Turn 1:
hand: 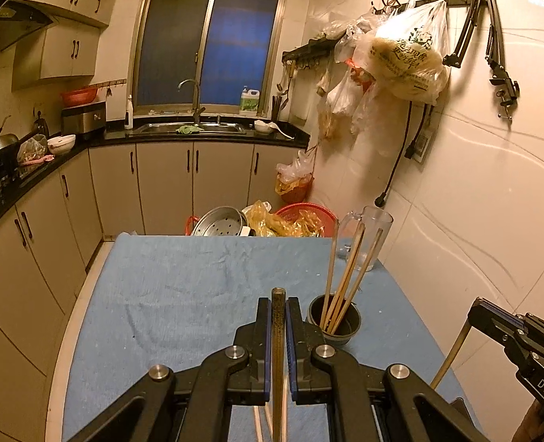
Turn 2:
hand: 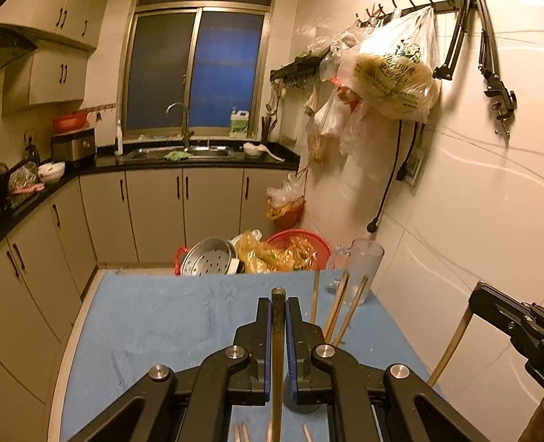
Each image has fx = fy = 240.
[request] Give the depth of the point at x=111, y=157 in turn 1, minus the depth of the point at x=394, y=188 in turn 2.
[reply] 55.8 cm
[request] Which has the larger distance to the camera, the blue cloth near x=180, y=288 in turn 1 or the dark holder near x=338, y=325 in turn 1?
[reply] the blue cloth
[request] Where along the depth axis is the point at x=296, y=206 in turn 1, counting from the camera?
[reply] ~108.5 cm
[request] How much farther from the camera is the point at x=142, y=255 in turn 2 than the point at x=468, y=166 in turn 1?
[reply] 108.1 cm
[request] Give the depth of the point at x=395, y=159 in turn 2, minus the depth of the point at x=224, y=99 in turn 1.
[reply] -114.3 cm
